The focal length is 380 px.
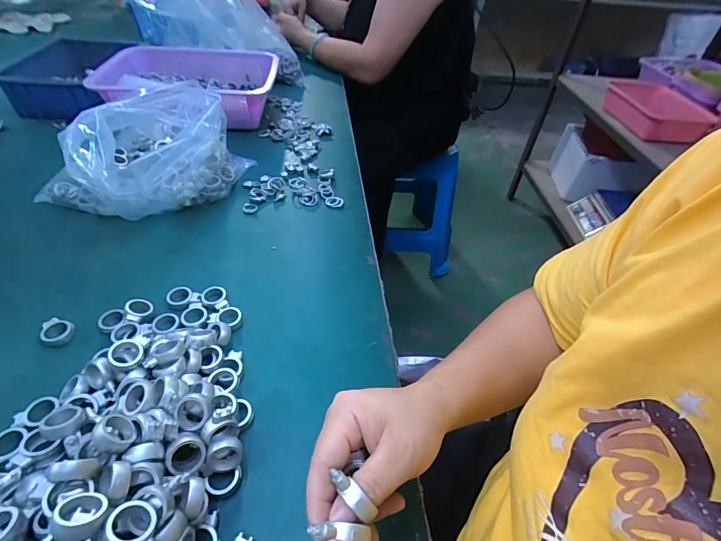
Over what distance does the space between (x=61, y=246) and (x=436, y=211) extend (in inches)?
41.64

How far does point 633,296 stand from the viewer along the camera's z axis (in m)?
0.211

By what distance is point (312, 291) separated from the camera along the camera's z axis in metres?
0.445

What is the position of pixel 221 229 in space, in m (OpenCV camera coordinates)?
(-0.187, -0.056, 0.513)

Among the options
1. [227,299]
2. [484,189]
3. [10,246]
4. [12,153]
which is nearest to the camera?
[227,299]

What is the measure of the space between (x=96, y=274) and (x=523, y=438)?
468 mm

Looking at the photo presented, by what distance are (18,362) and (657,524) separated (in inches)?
19.19

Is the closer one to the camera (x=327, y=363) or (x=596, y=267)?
(x=596, y=267)

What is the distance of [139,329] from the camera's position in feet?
1.220

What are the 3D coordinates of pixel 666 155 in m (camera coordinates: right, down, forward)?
(0.793, -0.297, 0.989)

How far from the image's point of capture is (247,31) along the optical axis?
2.710ft

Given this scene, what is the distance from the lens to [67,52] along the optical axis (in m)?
0.794

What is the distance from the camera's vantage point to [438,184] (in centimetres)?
121.5

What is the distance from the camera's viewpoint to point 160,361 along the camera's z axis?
327 millimetres

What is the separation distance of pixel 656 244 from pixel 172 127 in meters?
0.581

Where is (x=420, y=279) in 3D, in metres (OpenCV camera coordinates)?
(0.225, 0.034, 1.429)

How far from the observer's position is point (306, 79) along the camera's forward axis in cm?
87.6

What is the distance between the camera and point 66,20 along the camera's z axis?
1046mm

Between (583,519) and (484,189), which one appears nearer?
(583,519)

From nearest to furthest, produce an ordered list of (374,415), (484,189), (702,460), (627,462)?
1. (702,460)
2. (627,462)
3. (374,415)
4. (484,189)

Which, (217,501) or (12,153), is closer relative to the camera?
(217,501)

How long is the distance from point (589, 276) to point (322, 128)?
1.855 ft

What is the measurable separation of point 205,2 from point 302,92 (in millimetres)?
253
